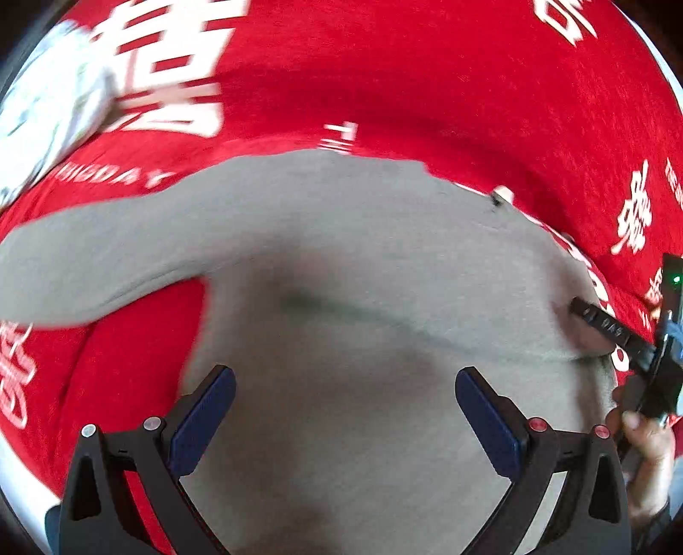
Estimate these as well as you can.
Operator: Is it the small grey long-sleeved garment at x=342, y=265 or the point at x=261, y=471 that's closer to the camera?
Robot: The point at x=261, y=471.
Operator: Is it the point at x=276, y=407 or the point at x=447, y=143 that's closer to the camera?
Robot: The point at x=276, y=407.
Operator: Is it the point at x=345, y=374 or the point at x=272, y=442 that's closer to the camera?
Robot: The point at x=272, y=442.
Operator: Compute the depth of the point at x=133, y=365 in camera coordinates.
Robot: 113 millimeters.
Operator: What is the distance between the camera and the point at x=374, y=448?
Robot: 113 millimeters.
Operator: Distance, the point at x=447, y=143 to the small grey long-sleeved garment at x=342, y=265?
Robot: 236 millimeters.
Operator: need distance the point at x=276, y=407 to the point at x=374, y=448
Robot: 52 millimeters.
